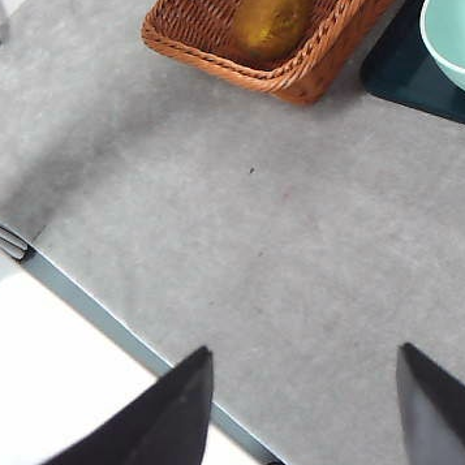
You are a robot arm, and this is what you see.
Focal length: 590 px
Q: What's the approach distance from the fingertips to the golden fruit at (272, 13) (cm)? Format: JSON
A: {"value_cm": 38.5}
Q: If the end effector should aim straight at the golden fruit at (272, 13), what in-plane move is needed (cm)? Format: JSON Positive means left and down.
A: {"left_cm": 2.3, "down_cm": -5.9}
